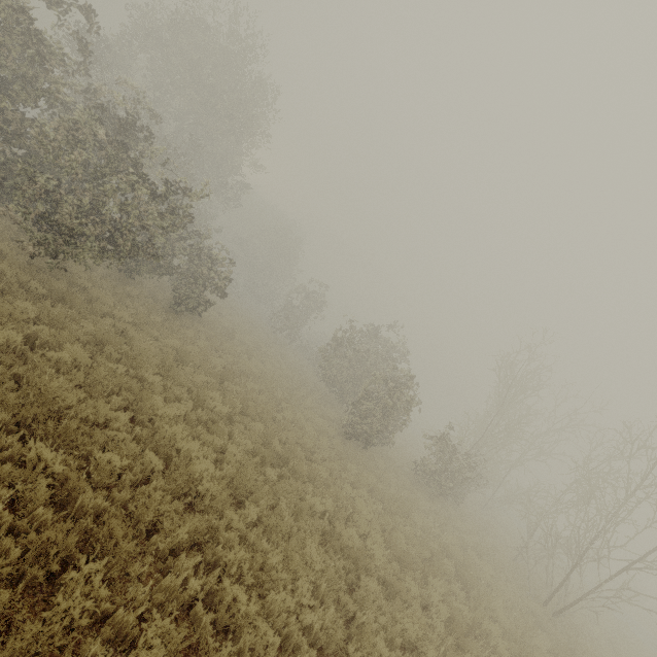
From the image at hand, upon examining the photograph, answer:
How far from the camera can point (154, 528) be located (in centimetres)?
550

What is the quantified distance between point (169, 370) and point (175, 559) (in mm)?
6292

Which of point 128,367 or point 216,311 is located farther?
point 216,311

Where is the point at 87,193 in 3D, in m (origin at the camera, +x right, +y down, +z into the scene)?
(-7.56, -4.24, 10.32)

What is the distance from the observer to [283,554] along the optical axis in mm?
6320

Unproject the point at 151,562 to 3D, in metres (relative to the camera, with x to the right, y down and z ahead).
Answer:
(-2.63, 3.49, 4.91)

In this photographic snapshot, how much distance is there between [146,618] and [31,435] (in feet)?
11.1

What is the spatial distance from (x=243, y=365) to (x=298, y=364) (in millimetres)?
10156

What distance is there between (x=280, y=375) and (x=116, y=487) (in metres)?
15.6

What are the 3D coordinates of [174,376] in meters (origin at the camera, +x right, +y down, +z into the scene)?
(-4.67, 1.45, 9.99)

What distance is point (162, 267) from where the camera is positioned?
638 inches

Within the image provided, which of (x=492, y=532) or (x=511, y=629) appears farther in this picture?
(x=492, y=532)

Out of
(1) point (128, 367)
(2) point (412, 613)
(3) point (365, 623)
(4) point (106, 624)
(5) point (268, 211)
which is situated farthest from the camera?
(5) point (268, 211)

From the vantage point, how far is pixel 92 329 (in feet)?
30.7

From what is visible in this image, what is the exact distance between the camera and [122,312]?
36.9ft

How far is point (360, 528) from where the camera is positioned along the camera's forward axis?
9.16 meters

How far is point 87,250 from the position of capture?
10.2 m

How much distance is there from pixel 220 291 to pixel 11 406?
1202 cm

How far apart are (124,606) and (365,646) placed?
3899mm

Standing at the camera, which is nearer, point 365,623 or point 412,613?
point 365,623

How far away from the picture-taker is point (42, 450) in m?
4.64

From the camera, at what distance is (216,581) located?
4.97 meters

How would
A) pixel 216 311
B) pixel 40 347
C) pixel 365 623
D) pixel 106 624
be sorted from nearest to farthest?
pixel 106 624 → pixel 365 623 → pixel 40 347 → pixel 216 311
